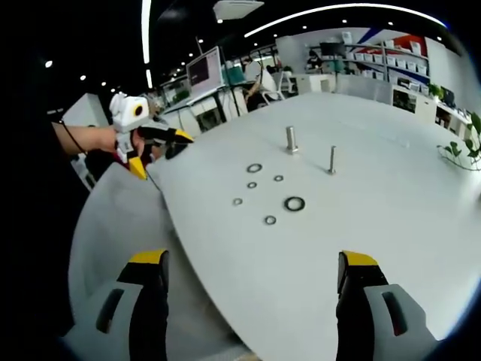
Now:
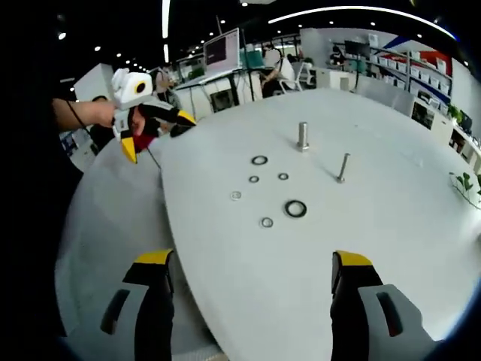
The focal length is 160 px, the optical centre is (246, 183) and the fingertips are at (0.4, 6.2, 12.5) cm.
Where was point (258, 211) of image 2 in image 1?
[260, 212]
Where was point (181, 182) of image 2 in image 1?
[184, 198]
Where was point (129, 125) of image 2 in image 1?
[133, 146]
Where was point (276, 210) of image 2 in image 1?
[277, 208]
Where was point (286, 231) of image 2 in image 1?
[288, 225]
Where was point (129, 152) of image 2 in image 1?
[138, 169]
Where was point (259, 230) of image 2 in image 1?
[263, 228]
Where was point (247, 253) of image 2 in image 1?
[255, 250]
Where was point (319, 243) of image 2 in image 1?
[320, 231]
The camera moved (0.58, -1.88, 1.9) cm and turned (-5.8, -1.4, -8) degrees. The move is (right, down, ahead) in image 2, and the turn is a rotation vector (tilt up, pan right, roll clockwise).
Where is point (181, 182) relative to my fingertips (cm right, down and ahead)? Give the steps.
Same point in image 1: (184, 198)
Lens distortion: too large to triangulate
Estimated depth ~ 31.9 cm
Right of the camera ~ -13.7 cm
Down from the camera ~ -0.3 cm
From the fingertips = (right, down, depth) - fingertips = (-13.7, -0.3, 31.9) - (0.4, 6.2, 12.5) = (-14.1, -6.5, 19.4) cm
Would closing now pinch that exact spot? no
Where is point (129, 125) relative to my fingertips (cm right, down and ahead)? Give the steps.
Same point in image 1: (133, 146)
Lens distortion: too large to triangulate
Estimated depth ~ 19.3 cm
Right of the camera ~ -18.7 cm
Down from the camera ~ -9.4 cm
From the fingertips = (right, down, depth) - fingertips = (-18.7, -9.4, 19.3) - (0.4, 6.2, 12.5) = (-19.1, -15.6, 6.8) cm
Would closing now pinch that exact spot? no
